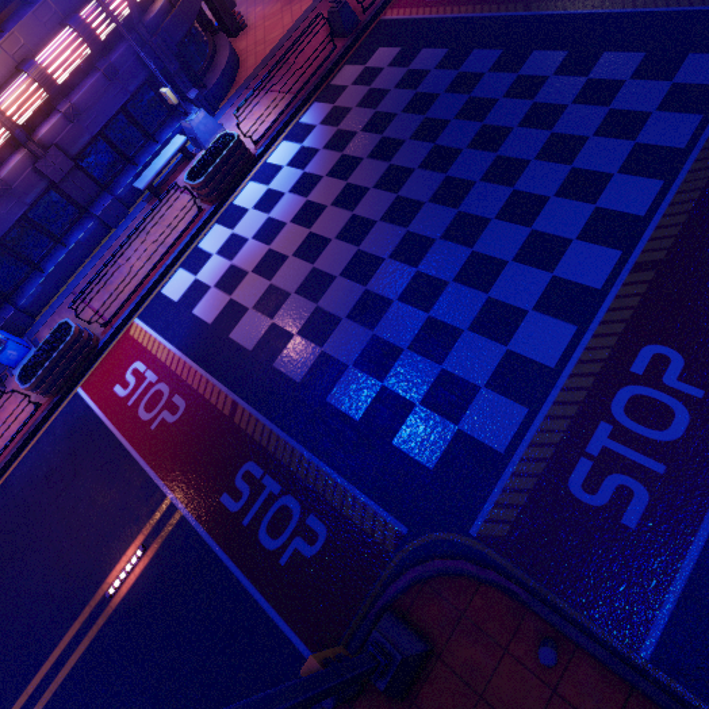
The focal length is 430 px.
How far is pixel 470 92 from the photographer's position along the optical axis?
11.9m

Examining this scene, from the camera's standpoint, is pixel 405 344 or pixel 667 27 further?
pixel 667 27

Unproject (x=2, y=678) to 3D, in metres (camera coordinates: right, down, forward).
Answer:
(-7.67, 7.04, 9.54)

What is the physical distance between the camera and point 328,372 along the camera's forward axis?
31.8 feet

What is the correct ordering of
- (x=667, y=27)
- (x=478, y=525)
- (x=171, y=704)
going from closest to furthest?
(x=478, y=525) < (x=171, y=704) < (x=667, y=27)

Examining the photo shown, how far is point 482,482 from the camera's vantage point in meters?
7.50

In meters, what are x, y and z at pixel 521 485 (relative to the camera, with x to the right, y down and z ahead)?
(2.79, 2.17, 7.25)

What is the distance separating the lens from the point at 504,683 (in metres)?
6.09

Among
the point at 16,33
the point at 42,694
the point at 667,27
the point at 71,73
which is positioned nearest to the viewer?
the point at 42,694

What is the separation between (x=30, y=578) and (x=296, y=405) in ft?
25.5

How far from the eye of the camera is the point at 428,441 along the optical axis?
26.8 ft

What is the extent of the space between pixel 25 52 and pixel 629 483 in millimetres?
18085

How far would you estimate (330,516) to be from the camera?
827 cm

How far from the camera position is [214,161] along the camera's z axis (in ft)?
44.8

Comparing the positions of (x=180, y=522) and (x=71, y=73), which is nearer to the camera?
(x=180, y=522)

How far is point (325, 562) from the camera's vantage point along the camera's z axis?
7.94 metres

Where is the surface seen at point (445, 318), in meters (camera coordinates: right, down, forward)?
(1.94, -0.77, 9.15)

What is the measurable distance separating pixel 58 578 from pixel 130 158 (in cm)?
1335

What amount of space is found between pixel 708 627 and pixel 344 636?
5.19m

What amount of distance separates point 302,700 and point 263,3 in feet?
81.9

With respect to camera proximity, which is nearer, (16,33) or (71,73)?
(16,33)

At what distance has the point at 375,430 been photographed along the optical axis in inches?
341

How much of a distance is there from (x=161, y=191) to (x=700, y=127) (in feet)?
51.6
